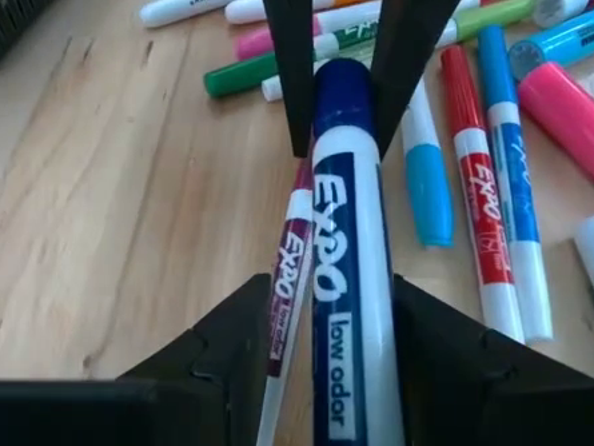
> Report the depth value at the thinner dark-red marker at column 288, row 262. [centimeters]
Roughly 13.1 centimeters
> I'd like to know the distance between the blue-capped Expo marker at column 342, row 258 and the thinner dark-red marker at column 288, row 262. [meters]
Roughly 0.046 meters
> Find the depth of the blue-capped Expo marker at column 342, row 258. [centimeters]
Roughly 8.7 centimeters
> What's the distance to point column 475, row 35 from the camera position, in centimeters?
Roughly 19.4 centimeters
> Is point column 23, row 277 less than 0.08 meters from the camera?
Nope
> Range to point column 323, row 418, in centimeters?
Roughly 7.5 centimeters
